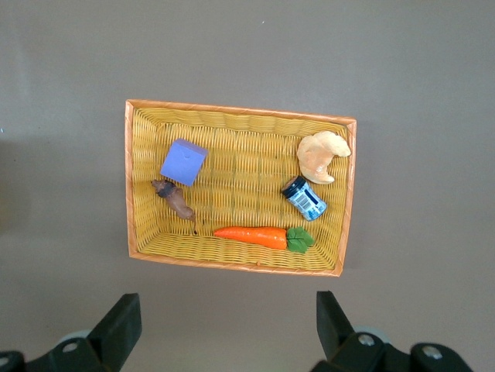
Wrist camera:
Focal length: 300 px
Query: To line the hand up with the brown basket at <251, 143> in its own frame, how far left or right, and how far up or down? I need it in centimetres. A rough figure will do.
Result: right 2 and up 9
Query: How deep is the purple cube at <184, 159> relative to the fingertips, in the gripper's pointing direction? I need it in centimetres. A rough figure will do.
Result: 36
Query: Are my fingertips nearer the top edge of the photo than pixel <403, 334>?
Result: yes
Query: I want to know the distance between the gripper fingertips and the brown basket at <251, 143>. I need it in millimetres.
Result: 424
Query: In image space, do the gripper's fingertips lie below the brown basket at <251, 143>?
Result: yes
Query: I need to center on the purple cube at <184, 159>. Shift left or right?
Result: left
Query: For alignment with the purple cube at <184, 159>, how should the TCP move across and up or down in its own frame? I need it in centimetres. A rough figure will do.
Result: left 10 and up 7
